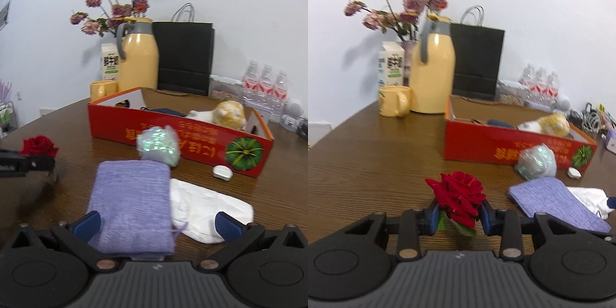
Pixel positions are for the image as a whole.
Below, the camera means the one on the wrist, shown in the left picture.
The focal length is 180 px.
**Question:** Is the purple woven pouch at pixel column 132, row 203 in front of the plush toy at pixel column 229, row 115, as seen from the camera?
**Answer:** yep

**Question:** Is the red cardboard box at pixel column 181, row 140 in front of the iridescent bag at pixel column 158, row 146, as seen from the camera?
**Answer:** nope

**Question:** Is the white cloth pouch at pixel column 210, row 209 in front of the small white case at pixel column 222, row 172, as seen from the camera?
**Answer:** yep

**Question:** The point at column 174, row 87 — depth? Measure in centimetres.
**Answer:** The camera is 63.3 cm from the point at column 174, row 87.

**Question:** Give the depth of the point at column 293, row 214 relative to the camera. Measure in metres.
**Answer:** Estimated at 0.180 m.

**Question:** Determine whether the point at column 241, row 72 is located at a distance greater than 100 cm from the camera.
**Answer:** nope

